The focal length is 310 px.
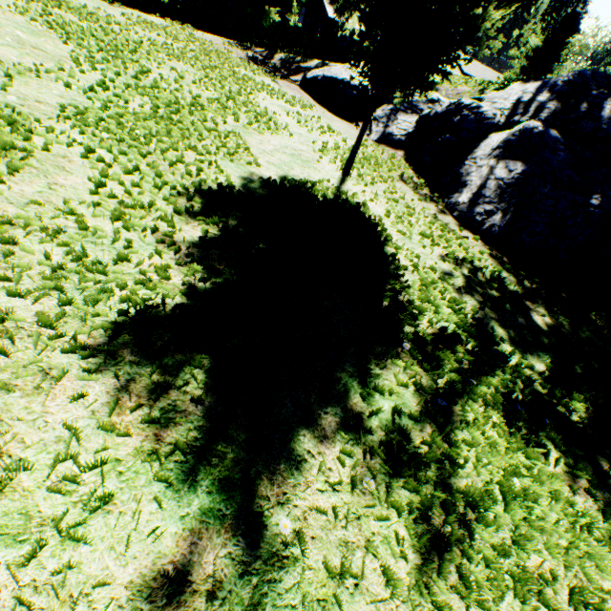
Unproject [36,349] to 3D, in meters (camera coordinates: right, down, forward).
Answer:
(-1.53, 0.25, 1.74)

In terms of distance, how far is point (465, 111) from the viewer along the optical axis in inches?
275

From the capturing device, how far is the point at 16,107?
3.71 metres

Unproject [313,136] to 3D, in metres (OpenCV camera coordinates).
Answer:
(0.19, -3.97, 7.16)

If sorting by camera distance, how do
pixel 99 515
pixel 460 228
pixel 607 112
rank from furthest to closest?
1. pixel 607 112
2. pixel 460 228
3. pixel 99 515

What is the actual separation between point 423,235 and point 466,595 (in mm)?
4370

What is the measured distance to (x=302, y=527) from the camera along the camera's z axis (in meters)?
1.54

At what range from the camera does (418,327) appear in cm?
318

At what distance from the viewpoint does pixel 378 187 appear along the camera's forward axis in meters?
5.99

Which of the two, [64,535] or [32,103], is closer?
[64,535]

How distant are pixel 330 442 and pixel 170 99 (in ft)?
20.9

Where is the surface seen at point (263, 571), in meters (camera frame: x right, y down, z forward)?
(-0.20, 1.23, 1.42)

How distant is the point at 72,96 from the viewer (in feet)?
14.7

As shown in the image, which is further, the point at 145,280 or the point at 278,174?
the point at 278,174

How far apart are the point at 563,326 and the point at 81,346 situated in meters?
5.50

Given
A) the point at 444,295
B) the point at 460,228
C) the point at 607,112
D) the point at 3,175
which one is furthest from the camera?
the point at 607,112

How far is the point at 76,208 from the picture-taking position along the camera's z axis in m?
2.76

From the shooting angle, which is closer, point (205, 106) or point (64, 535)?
point (64, 535)

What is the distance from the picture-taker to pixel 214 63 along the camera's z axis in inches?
372

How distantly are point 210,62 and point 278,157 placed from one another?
262 inches

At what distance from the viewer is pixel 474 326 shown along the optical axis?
3.46 meters

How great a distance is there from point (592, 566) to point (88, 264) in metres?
4.08

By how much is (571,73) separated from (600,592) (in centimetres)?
975
